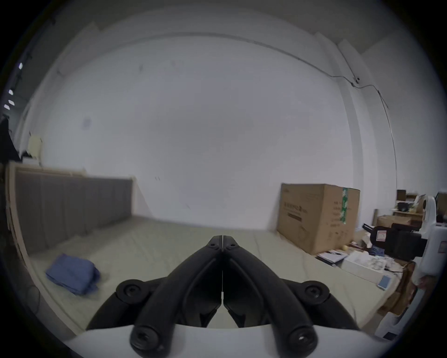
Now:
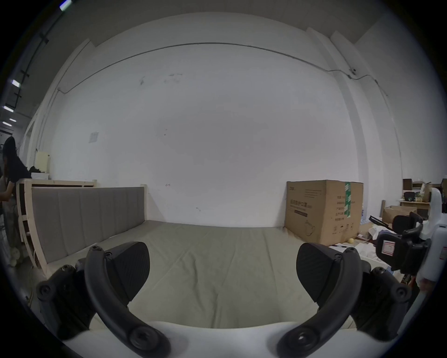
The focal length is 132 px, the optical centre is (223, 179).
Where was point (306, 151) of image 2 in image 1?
[303, 154]
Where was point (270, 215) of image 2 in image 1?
[263, 218]
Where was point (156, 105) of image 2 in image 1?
[153, 95]
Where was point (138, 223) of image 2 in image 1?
[124, 217]
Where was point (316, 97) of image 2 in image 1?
[317, 101]
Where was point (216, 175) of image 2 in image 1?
[209, 171]
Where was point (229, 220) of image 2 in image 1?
[219, 219]
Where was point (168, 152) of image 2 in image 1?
[160, 144]
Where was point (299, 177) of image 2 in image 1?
[294, 180]
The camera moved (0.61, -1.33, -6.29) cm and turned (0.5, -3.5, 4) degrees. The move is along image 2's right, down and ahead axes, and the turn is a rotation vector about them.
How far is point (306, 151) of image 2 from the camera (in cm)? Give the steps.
Match in image 1: (303, 154)
Lens distortion: too large to triangulate
Estimated depth ~ 137.3 cm
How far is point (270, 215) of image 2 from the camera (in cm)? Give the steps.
Match in image 1: (263, 218)
Lens distortion: small
With the camera's turn undone = (263, 218) rotated by (-0.5, 3.5, -4) degrees = (275, 217)
Disparity in x = 275 - 270 = 5 px, too small to triangulate
Estimated depth ~ 132.5 cm
